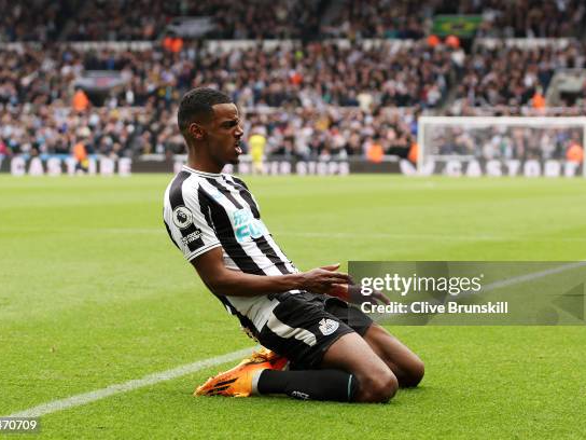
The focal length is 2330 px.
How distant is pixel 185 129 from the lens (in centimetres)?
1156

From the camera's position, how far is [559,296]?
1350 centimetres

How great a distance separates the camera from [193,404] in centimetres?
1106

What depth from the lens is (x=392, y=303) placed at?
37.8 feet

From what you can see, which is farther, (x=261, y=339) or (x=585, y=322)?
(x=585, y=322)

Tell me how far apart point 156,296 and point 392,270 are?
8.40 m

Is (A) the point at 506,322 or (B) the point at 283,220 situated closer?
(A) the point at 506,322

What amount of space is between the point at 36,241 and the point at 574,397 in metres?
19.4

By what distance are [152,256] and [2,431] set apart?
16.8m

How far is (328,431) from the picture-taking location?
9875 mm

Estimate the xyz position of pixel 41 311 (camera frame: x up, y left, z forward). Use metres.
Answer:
(-0.70, 1.92, 17.79)

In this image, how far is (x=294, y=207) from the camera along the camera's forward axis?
4475 cm

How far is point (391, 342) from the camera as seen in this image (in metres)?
12.1

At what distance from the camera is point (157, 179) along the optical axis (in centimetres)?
7655

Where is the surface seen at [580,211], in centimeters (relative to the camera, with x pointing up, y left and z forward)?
(15, -524, 4251)

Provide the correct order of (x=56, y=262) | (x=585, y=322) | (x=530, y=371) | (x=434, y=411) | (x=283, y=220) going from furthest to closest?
(x=283, y=220), (x=56, y=262), (x=585, y=322), (x=530, y=371), (x=434, y=411)

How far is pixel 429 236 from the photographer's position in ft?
102

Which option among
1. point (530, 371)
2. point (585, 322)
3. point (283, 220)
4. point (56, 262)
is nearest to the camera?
point (530, 371)

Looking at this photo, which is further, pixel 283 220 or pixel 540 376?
pixel 283 220

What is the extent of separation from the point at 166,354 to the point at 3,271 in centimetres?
946

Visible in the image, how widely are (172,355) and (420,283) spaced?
2.80m

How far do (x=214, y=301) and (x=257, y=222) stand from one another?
7325 mm

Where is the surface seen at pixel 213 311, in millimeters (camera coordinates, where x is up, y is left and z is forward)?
(-706, 614, 18061)
